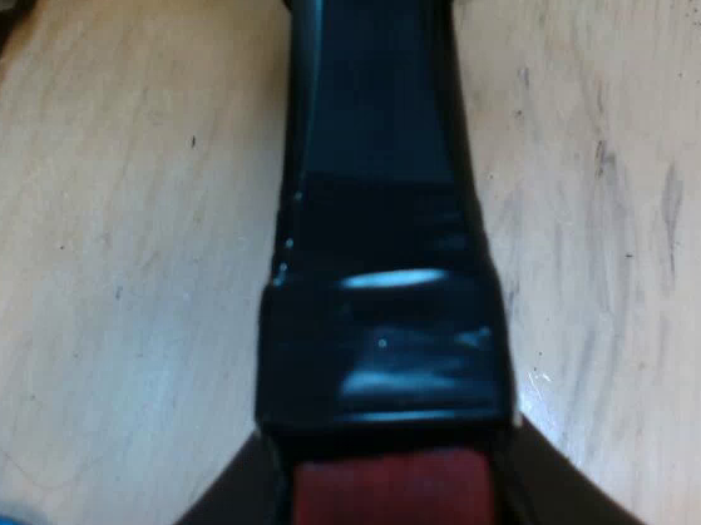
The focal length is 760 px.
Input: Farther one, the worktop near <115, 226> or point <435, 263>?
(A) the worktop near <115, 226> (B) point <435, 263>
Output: (A) the worktop near <115, 226>
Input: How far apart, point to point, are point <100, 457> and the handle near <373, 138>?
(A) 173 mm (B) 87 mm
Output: (A) 173 mm
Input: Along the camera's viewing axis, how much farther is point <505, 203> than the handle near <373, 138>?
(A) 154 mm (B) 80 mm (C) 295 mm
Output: (A) 154 mm
